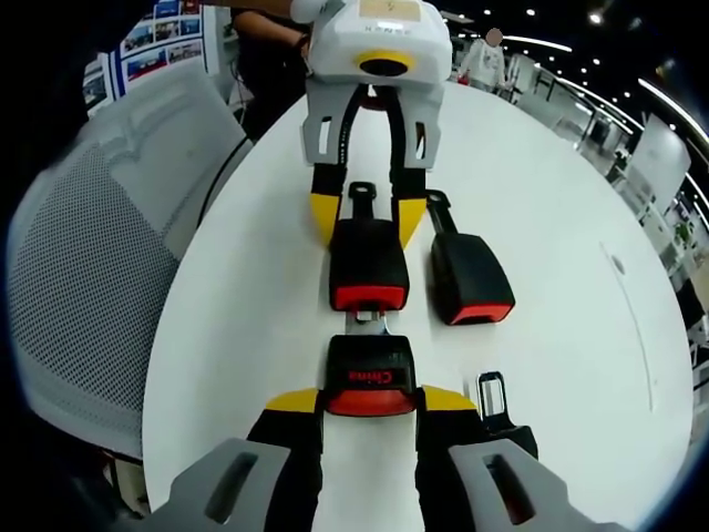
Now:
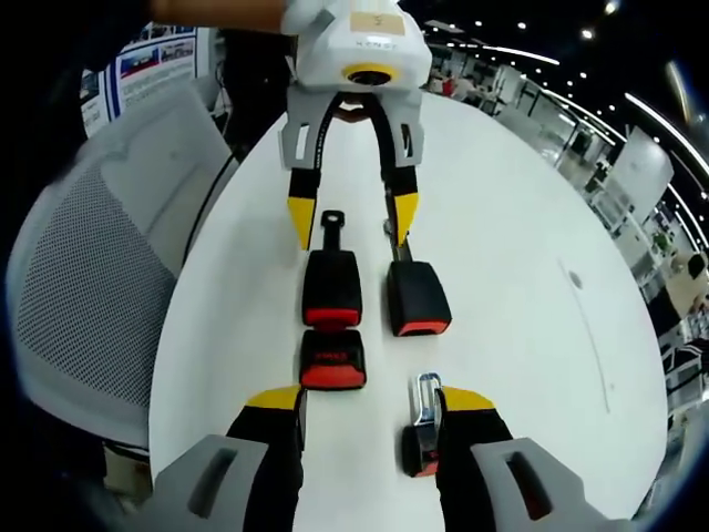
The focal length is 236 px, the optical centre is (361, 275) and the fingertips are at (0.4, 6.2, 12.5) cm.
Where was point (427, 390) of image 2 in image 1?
[487, 393]
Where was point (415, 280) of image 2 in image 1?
[468, 256]
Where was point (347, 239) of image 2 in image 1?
[380, 210]
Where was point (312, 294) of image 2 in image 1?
[343, 268]
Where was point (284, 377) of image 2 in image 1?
[306, 376]
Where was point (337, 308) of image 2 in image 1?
[375, 285]
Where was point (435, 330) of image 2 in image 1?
[494, 317]
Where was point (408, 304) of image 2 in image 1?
[462, 283]
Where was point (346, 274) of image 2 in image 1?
[385, 242]
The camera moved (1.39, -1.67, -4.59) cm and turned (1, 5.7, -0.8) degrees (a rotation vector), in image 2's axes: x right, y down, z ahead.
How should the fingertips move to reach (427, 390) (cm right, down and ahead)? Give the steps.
Same point in image 1: (487, 393)
Lens distortion: too large to triangulate
Depth by eye: about 18.5 cm
Right of the camera: about 5.8 cm
Down from the camera: about 10.2 cm
Offset = (right, down, depth) - fingertips = (5.8, 10.2, 18.5) - (0.4, 6.2, 12.5) = (5.4, 4.0, 6.0) cm
If I closed now, would that point be between the fingertips? no
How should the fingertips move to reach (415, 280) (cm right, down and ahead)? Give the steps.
Same point in image 1: (468, 256)
Lens distortion: too large to triangulate
Depth by eye: about 21.7 cm
Right of the camera = (x - centre x) * depth / focal length = (415 - 361) * 21.7 / 236 = 5.0 cm
Down from the camera = (y - centre y) * depth / focal length = (280 - 275) * 21.7 / 236 = 0.5 cm
Offset = (right, down, depth) - fingertips = (5.0, 0.5, 21.7) - (0.4, 6.2, 12.5) = (4.6, -5.7, 9.2) cm
If I closed now, would that point be between the fingertips? no
